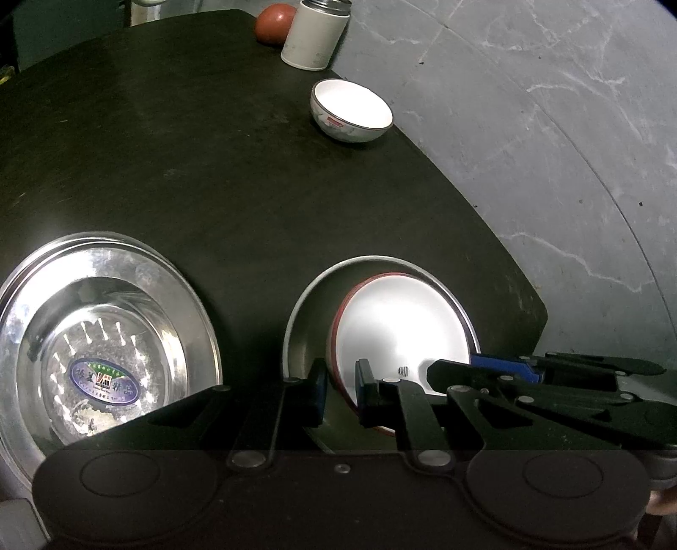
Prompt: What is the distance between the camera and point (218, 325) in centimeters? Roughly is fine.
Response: It's about 19 cm away.

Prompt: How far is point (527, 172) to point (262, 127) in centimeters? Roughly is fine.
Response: About 27 cm.

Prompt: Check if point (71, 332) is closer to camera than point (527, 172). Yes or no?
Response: yes

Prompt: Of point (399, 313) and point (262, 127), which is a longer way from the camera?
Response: My answer is point (262, 127).

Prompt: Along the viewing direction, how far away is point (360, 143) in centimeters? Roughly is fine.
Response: Maybe 31 cm.

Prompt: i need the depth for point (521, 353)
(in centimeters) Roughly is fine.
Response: Point (521, 353) sits about 28 cm away.

